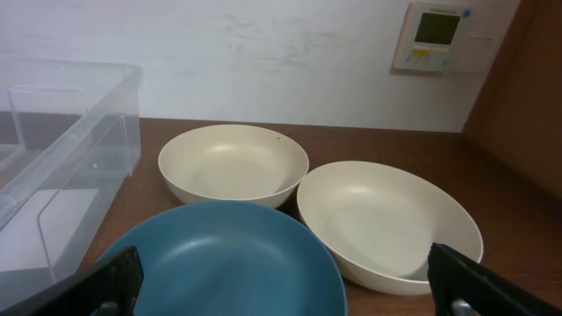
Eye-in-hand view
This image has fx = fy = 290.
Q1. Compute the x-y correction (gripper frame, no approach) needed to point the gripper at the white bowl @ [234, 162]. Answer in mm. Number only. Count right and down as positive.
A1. (-73, 129)

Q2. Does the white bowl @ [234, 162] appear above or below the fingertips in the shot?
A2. above

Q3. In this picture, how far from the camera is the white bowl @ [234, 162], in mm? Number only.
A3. 462

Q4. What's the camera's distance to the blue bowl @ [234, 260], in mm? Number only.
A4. 289

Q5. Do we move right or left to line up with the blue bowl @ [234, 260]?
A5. left

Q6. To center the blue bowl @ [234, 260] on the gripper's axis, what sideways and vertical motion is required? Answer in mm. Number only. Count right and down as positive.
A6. (-45, 144)

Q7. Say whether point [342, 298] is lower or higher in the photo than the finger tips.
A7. lower

